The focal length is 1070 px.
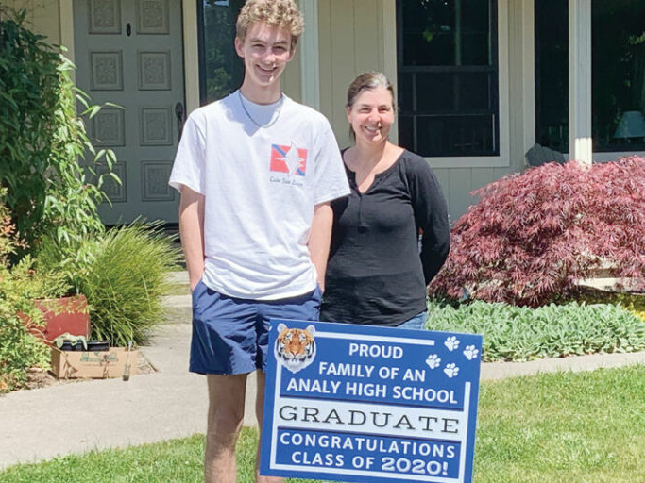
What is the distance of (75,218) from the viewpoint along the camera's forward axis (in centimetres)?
747

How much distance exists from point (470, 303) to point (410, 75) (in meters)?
3.51

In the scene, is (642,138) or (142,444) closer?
(142,444)

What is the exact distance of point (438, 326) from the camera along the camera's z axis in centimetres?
722

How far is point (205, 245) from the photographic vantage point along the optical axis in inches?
133

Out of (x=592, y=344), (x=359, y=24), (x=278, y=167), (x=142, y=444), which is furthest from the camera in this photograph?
(x=359, y=24)

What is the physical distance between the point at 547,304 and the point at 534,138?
3.18m

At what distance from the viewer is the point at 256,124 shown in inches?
131

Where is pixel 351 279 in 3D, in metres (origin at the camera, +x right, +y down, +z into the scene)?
(0.10, 0.13, 3.74)

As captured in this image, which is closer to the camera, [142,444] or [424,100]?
[142,444]

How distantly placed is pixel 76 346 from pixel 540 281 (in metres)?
3.35

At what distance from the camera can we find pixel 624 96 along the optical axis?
36.5 feet

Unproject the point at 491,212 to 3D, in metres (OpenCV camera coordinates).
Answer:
(1.27, -0.22, 8.01)

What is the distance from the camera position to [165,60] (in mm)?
10834

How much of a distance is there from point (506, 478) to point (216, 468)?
4.84 feet

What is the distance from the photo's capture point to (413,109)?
10911mm

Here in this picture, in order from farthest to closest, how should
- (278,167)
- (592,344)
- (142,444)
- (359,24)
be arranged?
(359,24)
(592,344)
(142,444)
(278,167)

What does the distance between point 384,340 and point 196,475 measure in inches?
58.0

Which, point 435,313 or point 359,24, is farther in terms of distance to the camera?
point 359,24

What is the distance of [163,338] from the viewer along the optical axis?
762cm

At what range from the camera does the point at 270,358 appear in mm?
3364

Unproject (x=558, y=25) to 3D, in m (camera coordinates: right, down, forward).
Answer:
(2.40, -2.19, 10.80)

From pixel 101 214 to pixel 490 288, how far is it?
467cm
